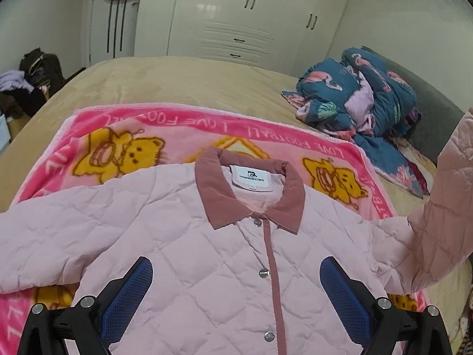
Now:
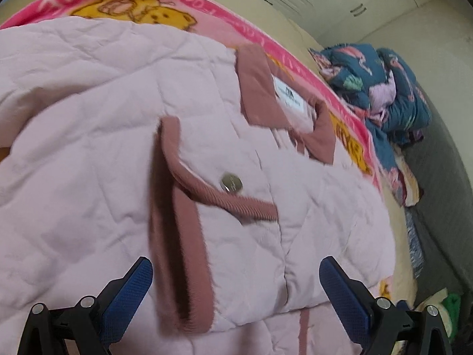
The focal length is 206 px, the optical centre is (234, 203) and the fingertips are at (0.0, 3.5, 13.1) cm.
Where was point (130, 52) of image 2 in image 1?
[122, 211]
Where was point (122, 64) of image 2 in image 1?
[121, 222]
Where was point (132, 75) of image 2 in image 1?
[129, 228]
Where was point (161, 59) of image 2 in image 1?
[143, 207]
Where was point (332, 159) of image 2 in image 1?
[299, 220]
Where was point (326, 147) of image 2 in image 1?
[294, 209]
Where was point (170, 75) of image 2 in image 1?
[152, 217]
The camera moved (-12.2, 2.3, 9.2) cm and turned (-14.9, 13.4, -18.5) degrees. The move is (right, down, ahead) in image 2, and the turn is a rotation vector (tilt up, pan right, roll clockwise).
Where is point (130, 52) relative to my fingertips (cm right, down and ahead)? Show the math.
Same point in image 1: (122, 211)
Lens distortion: too large to triangulate
Estimated depth ≈ 14.1 cm
Right of the camera ≈ -10.2 cm
Down from the camera ≈ -14.8 cm
Offset = (right, down, depth) - fingertips = (-10.2, -14.8, 14.1) - (0.0, 3.5, 13.1) = (-10.2, -18.3, 1.0) cm
If I closed now, would that point be between the fingertips? no
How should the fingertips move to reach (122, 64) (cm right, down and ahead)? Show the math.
Same point in image 1: (121, 222)
Lens distortion: too large to triangulate
Estimated depth ≈ 13.4 cm
Right of the camera ≈ -10.2 cm
Down from the camera ≈ -12.7 cm
Offset = (right, down, depth) - fingertips = (-10.2, -12.7, 13.4) - (0.0, 3.5, 13.1) = (-10.2, -16.2, 0.3) cm
If I closed now, would that point be between the fingertips? no
